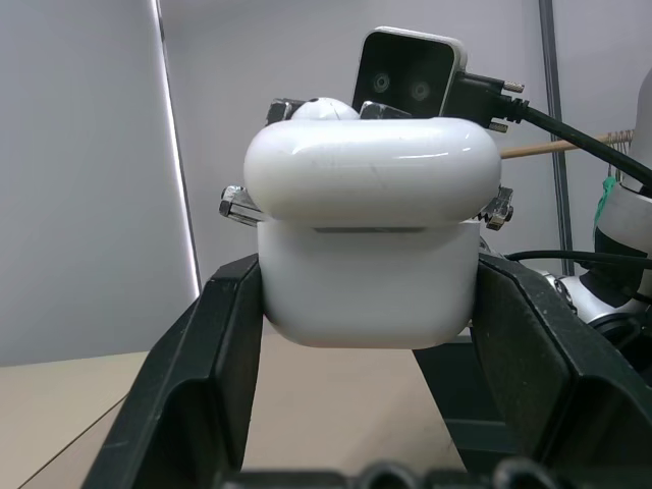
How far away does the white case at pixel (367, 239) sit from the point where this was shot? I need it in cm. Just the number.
8.4
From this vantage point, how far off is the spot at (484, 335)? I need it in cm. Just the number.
8.5
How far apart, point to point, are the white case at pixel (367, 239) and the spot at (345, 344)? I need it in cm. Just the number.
2.5
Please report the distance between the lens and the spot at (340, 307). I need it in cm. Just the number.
8.8
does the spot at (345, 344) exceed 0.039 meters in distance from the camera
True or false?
true
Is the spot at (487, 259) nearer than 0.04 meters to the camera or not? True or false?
false
